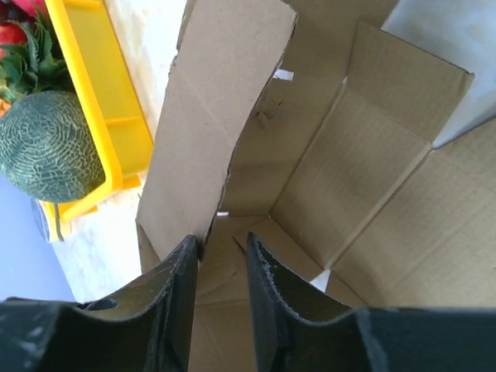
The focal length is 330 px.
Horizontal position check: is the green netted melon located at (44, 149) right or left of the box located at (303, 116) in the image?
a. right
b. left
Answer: b. left
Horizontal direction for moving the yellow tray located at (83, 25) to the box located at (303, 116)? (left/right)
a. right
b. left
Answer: a. right
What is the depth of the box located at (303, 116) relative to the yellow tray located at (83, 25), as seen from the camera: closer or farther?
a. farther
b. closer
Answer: b. closer
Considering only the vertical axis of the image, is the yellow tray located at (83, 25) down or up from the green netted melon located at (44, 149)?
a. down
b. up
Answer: b. up
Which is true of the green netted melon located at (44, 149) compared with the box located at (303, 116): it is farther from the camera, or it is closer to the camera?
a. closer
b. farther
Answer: b. farther
